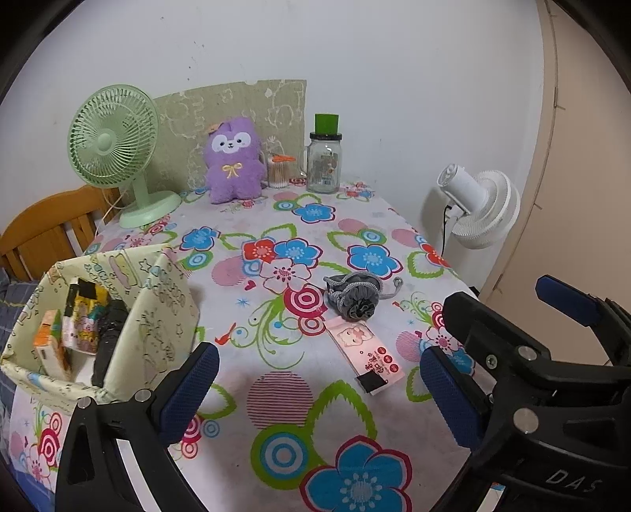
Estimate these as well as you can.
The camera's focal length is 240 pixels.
The distance from the camera to the white floor fan at (479, 205) is 59.9 cm.
The camera is separated from the cotton swab jar at (279, 171) by 54.0 cm.
The estimated depth of the grey drawstring pouch at (355, 294) from the camera is 23.4 cm.
The distance between the lens and the point at (247, 226) is 41.2 cm.
The pink tissue packet at (367, 351) appears at a camera distance of 21.5 cm.
In the comparison between the point at (415, 470) and the point at (279, 216), the closer to the camera is the point at (415, 470).
Along the camera's viewing axis, the purple plush toy at (235, 162) is 46.3 cm out.
